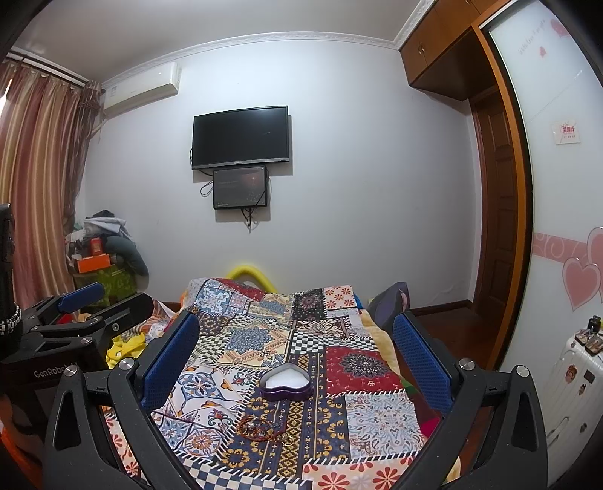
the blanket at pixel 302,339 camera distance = 0.6 m
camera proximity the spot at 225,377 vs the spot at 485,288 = the spot at 225,377
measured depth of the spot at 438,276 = 1.7 m
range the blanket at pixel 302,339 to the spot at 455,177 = 1.9 m
